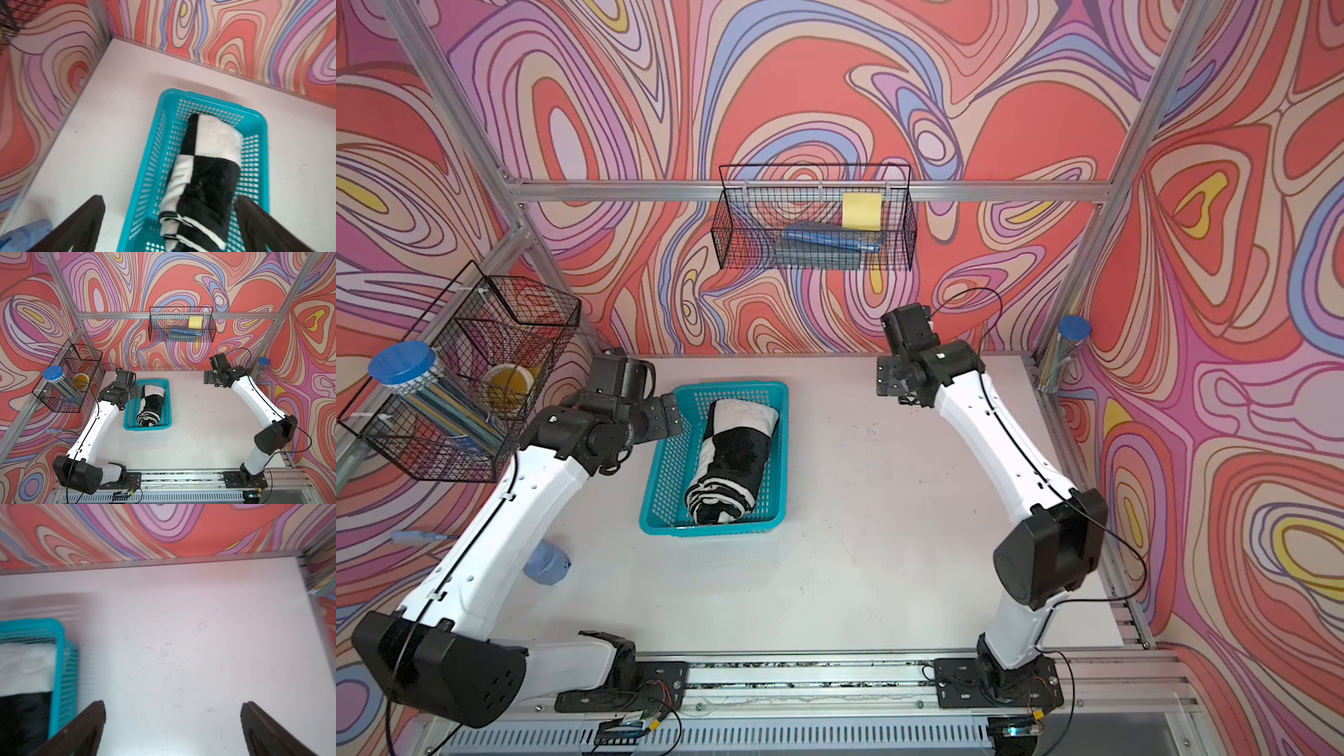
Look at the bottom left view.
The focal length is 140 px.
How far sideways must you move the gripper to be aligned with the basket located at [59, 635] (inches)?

left: 9.3

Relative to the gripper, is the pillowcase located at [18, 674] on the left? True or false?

True

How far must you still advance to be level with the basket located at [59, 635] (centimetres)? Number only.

17.9

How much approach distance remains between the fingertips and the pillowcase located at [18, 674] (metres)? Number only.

0.138

